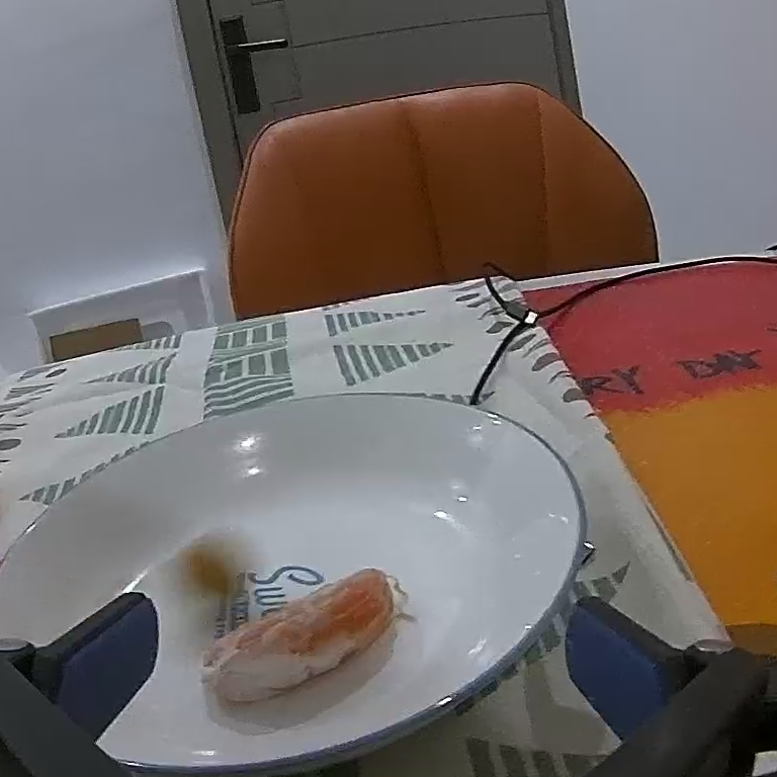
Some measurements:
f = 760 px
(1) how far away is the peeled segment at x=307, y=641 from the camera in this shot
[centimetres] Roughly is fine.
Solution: 22 centimetres
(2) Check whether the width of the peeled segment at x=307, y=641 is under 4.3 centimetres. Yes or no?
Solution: yes
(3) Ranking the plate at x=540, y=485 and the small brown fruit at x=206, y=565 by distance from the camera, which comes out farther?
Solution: the small brown fruit
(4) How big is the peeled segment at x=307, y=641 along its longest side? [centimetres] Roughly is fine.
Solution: 7 centimetres
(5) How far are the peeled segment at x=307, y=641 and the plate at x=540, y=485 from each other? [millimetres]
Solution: 95 millimetres
